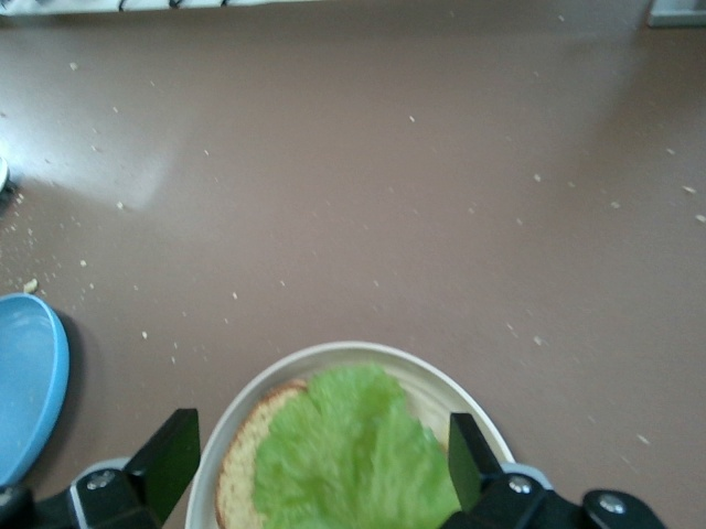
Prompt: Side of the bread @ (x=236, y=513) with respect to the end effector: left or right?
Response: It's left for the bread @ (x=236, y=513).

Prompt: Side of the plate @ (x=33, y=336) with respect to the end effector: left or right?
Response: It's left for the plate @ (x=33, y=336).

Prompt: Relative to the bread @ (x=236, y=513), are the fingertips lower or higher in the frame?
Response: The fingertips are higher in the frame.

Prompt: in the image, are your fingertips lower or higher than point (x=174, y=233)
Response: In the image, the fingertips appear lower than point (x=174, y=233).

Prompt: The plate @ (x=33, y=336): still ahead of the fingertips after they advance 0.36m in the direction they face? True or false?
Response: False

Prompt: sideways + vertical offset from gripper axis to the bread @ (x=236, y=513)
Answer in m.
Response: The gripper should go 0.059m left and 0.095m down.

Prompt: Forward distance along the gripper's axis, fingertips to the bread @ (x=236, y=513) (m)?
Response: 0.075m along the approach axis.

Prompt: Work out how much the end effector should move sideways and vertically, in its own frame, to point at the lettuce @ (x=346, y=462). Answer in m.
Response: Move the gripper 0.007m right and 0.054m down.

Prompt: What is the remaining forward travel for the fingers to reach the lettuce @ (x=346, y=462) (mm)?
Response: Something like 61mm.

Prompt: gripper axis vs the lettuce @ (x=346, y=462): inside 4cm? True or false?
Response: False

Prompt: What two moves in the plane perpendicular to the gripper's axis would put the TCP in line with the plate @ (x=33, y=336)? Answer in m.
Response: Go 0.294m left and 0.035m down.

